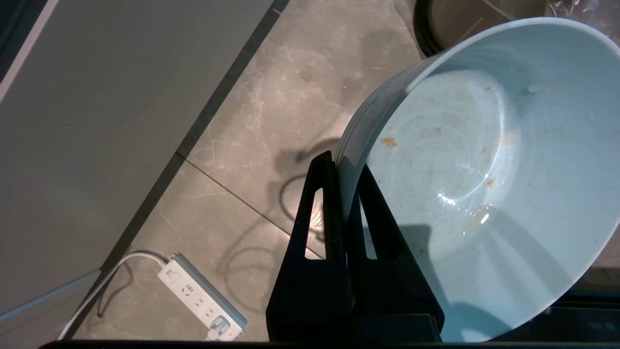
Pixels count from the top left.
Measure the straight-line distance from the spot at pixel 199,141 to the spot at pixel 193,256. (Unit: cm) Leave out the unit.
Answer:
23.7
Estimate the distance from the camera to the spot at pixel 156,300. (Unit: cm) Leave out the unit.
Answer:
66.4
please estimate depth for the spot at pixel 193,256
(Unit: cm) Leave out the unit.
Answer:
65.8
